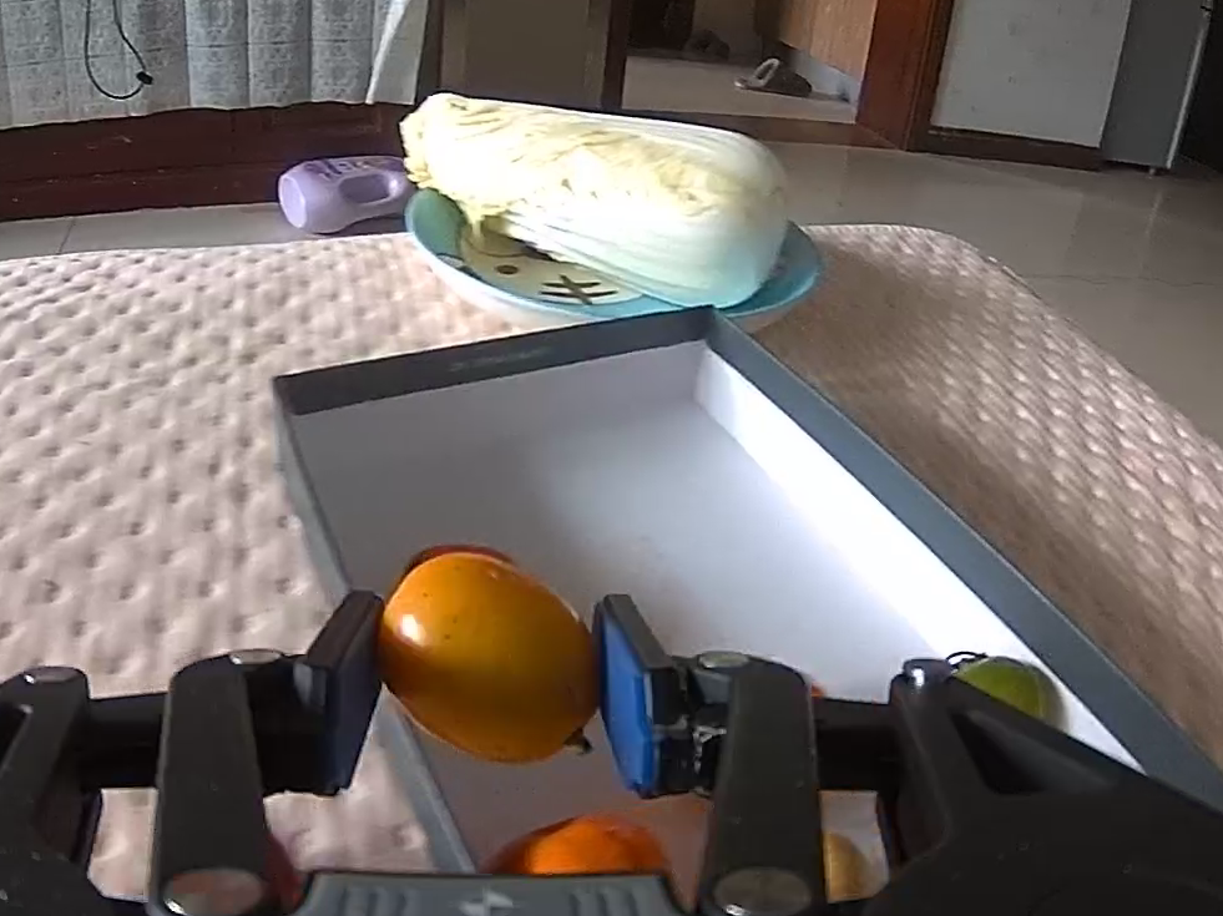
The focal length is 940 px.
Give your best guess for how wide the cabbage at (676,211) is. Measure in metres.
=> That'd be about 0.074 metres.
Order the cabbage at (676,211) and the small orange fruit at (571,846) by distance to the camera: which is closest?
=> Should be the small orange fruit.
